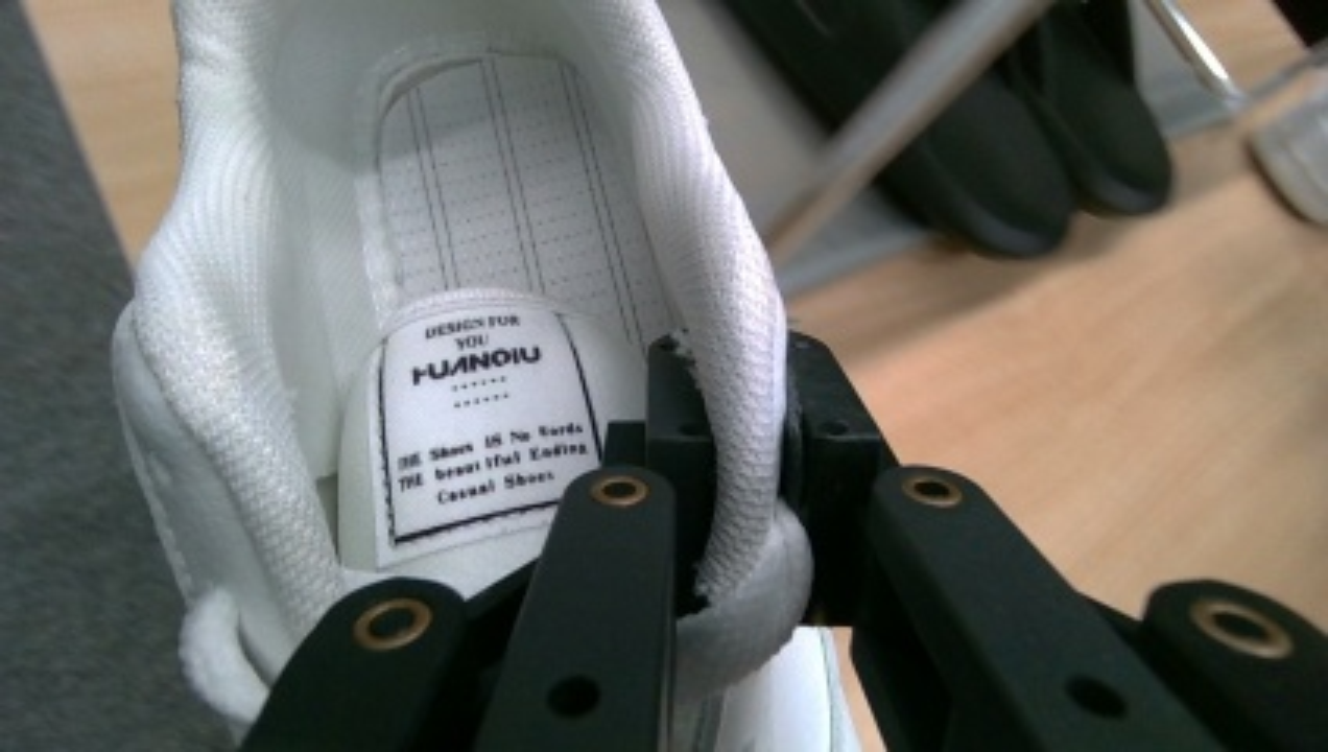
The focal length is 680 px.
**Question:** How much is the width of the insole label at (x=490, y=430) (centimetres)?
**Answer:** 3.5 cm.

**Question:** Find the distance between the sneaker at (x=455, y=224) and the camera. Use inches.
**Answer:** 6.0 in.

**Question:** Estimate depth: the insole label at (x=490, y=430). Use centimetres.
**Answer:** 11.3 cm.

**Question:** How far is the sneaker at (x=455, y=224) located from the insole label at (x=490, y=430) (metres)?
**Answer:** 0.061 m.

